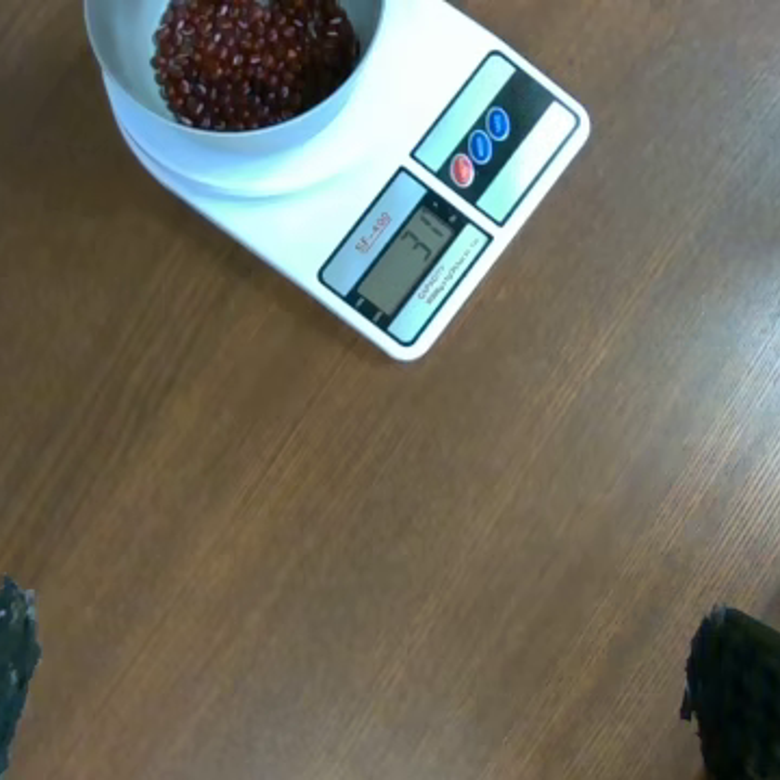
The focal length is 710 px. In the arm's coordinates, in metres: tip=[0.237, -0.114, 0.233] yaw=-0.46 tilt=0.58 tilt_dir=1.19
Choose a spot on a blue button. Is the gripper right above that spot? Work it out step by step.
Blue button: at (499, 126)
Where the gripper would land: (396, 522)
Gap right in the picture ≈ 0.049 m
Gap up in the picture ≈ 0.189 m
Picture right, in the arm's axes = (cos(yaw), sin(yaw)) = (cos(-0.46), sin(-0.46)) = (0.896, -0.444)
Picture up, in the arm's axes = (-sin(yaw), cos(yaw)) = (0.444, 0.896)
Move = gap right × picture right + gap up × picture up = 0.049 × (0.896, -0.444) + 0.189 × (0.444, 0.896) = (0.128, 0.148) m
New position = tip + move = (0.237, -0.114) + (0.128, 0.148) = (0.365, 0.034) m
Distance to move = √(0.128² + 0.148²) = 0.196 m
Lined up (within 0.02 m)? 0.196 ≥ 0.02, so no
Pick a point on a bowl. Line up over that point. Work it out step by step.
Bowl: at (115, 50)
Where the gripper would land: (396, 522)
Gap right in the picture ≈ -0.116 m
Gap up in the picture ≈ 0.196 m
Picture right, in the arm's axes = (cos(yaw), sin(yaw)) = (cos(-0.46), sin(-0.46)) = (0.896, -0.444)
Picture up, in the arm's axes = (-sin(yaw), cos(yaw)) = (0.444, 0.896)
Move = gap right × picture right + gap up × picture up = -0.116 × (0.896, -0.444) + 0.196 × (0.444, 0.896) = (-0.017, 0.227) m
New position = tip + move = (0.237, -0.114) + (-0.017, 0.227) = (0.220, 0.113) m
Distance to move = √((-0.017)² + 0.227²) = 0.228 m
Lined up to begin with (within 0.02 m)? 0.228 ≥ 0.02, so no
